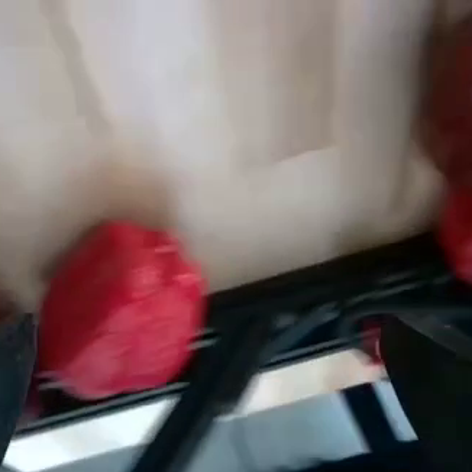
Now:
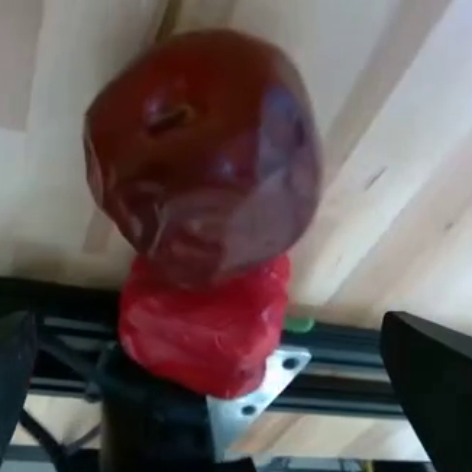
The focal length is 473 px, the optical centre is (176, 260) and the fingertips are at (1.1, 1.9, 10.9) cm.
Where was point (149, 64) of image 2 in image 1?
out of view
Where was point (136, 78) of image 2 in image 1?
[463, 62]
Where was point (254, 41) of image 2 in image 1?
out of view
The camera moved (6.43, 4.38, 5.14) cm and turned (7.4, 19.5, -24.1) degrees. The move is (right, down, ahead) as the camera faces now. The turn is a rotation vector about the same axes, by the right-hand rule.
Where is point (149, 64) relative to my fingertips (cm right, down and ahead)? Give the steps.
In image 1: out of view, so can't triangulate
Depth: about 13.2 cm
Right of the camera = (x - centre x) * depth / focal length = (149 - 176) * 13.2 / 473 = -0.8 cm
Down from the camera = (y - centre y) * depth / focal length = (64 - 260) * 13.2 / 473 = -5.5 cm
Offset = (right, down, depth) - fingertips = (-0.8, -5.5, 13.2) - (1.1, 1.9, 10.9) = (-1.9, -7.4, 2.3) cm
Would the fingertips close on that exact spot? no
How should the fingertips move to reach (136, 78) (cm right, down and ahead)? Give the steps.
In image 1: (463, 62)
Lens distortion: small
Corrected for the turn = (463, 62) rotated by (-7.4, -19.5, 24.1) degrees = (306, 232)
Shift in x = 306 - 136 = 170 px
Pixels from centre = 306 - 176 = 130 px
Depth = (focal length * move right - pixels from centre * move ahead) / shift = (473 * 6.43 - 130 * 5.14) / 170 = (3041.39 - 668.2) / 170 = 2373.19 / 170 = 14.0 cm
Right of the camera = (x - centre x) * depth / focal length = (136 - 176) * 14.0 / 473 = -1.2 cm
Down from the camera = (y - centre y) * depth / focal length = (78 - 260) * 14.0 / 473 = -5.4 cm
Offset = (right, down, depth) - fingertips = (-1.2, -5.4, 14.0) - (1.1, 1.9, 10.9) = (-2.3, -7.3, 3.1) cm
Would the fingertips close on that exact spot? no
